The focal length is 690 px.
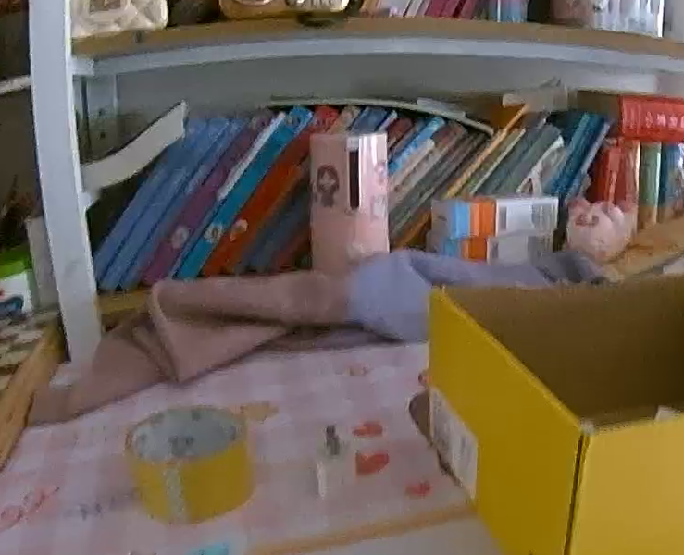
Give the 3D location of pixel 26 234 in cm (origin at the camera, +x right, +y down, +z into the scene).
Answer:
(-40.4, -7.3, 82.3)

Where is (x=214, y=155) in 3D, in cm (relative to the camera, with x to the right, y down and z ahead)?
(-15.0, -14.5, 79.3)

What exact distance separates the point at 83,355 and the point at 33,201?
23.8 centimetres

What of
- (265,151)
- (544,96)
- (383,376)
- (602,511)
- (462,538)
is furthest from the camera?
(544,96)

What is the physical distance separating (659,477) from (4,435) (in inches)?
19.66

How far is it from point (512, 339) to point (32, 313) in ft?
1.813

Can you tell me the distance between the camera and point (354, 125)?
80.7 centimetres

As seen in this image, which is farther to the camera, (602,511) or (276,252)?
(276,252)

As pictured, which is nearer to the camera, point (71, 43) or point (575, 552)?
point (575, 552)

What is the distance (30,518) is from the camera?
44.4 centimetres

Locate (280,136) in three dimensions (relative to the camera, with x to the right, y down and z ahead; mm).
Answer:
(-74, -166, 798)

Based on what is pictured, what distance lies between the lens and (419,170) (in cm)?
83.5

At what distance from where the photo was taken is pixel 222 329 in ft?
2.212

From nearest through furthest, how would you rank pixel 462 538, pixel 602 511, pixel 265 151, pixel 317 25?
pixel 602 511, pixel 462 538, pixel 317 25, pixel 265 151

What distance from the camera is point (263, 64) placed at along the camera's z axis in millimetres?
958

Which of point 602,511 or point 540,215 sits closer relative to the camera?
point 602,511

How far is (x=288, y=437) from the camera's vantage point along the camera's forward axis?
0.528 meters

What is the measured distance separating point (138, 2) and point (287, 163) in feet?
0.858

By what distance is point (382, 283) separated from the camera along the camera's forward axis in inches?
27.78

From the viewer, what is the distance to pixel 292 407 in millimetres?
579

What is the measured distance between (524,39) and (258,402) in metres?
0.499

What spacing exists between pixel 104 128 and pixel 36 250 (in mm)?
243

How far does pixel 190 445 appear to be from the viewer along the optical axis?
50.0 centimetres
